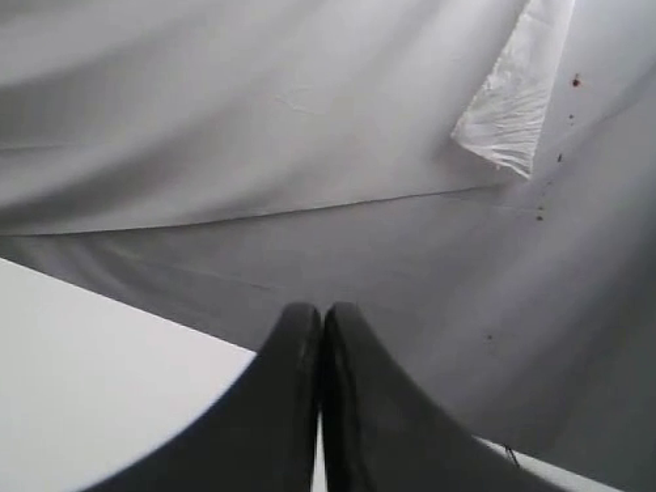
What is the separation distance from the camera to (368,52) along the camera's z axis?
1.185 m

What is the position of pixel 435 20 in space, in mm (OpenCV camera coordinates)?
(194, -408, 1149)

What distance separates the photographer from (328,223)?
1.291 m

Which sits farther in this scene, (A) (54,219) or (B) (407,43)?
(A) (54,219)

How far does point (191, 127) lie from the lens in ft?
4.238

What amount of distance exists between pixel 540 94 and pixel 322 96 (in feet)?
1.290

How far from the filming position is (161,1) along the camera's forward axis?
4.055ft

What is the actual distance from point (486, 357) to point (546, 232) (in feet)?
0.903

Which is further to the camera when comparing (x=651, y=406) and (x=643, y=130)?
(x=651, y=406)

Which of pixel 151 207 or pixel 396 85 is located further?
pixel 151 207

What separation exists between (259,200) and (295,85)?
244 mm

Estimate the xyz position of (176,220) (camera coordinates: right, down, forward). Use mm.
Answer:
(-323, -54, 1363)

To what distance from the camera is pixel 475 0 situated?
1.124 m

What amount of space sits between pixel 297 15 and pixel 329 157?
0.906 ft

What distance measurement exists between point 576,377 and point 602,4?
2.224ft

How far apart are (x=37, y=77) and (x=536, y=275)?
1.073 meters

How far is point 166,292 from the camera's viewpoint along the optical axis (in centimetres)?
141.8

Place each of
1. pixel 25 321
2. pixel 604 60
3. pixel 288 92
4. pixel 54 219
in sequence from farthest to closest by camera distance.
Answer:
pixel 54 219, pixel 288 92, pixel 604 60, pixel 25 321

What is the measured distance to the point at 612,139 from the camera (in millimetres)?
1143

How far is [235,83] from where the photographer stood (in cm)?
125.1

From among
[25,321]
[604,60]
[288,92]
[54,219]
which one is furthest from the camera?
[54,219]

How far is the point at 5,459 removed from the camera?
0.527 m

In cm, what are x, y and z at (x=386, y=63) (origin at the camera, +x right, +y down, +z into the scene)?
(11.0, -34.0, 118.3)
